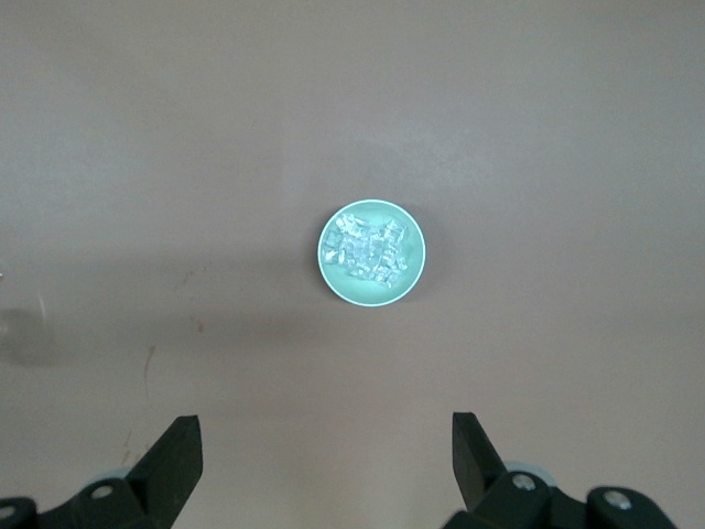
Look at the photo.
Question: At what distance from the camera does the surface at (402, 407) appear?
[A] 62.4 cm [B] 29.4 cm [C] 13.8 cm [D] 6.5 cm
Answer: A

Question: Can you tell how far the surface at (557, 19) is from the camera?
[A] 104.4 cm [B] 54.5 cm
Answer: B

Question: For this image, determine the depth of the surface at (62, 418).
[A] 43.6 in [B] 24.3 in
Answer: B

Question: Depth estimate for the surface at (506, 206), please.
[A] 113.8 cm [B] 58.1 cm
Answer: B

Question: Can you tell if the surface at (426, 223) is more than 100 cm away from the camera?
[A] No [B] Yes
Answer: A

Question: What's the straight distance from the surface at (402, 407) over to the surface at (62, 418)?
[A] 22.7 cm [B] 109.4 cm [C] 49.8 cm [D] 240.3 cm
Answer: C

